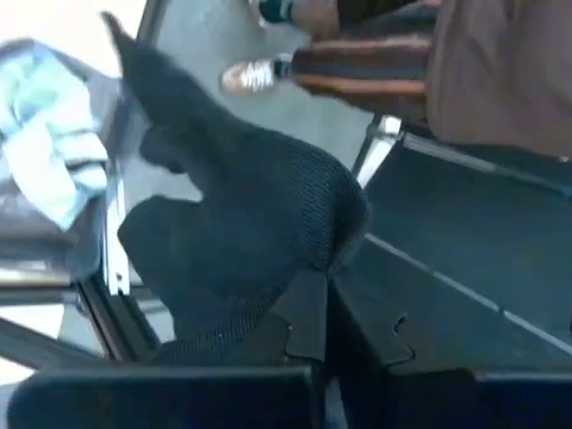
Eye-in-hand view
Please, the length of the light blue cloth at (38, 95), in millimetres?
157 millimetres
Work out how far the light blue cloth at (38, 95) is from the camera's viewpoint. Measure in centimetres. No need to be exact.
35 centimetres
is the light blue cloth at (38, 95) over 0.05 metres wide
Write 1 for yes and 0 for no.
1
